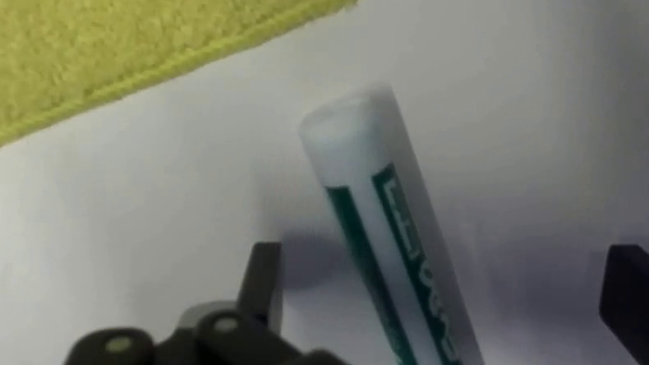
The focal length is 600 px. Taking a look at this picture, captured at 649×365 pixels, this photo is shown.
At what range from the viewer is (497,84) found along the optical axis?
15.8cm

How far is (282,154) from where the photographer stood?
16.6cm

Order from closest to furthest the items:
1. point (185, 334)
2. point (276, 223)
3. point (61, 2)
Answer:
point (185, 334)
point (61, 2)
point (276, 223)

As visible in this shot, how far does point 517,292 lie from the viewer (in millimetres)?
176

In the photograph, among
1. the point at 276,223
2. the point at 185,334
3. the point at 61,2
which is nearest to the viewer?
the point at 185,334

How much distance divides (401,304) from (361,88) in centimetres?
6.0

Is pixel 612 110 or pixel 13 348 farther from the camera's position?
pixel 13 348

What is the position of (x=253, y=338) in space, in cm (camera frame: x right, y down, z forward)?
(-1.3, 2.9, 11.1)

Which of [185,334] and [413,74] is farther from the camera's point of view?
[413,74]

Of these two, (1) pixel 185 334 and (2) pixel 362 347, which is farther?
(2) pixel 362 347

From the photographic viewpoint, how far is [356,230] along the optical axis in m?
0.160

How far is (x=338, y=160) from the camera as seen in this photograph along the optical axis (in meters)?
0.155

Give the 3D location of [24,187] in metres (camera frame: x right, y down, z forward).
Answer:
(-0.084, 0.001, 0.169)

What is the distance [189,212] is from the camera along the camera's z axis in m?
0.172

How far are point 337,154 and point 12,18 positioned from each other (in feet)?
0.285

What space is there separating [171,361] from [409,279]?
0.240 feet

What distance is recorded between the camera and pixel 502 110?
160 mm

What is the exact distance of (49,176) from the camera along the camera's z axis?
16.8 cm

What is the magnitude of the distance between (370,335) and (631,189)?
0.281 feet

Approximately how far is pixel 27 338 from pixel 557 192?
0.163 metres

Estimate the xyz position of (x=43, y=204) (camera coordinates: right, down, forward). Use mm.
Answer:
(-79, 6, 171)

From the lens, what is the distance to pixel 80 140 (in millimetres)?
164
